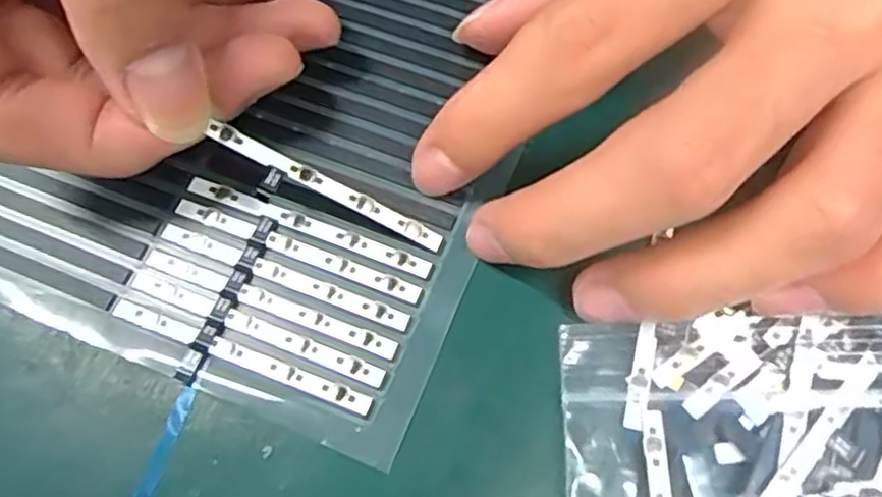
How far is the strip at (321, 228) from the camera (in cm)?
16.0
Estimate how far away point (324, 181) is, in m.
0.152
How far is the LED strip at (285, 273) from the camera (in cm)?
15.5
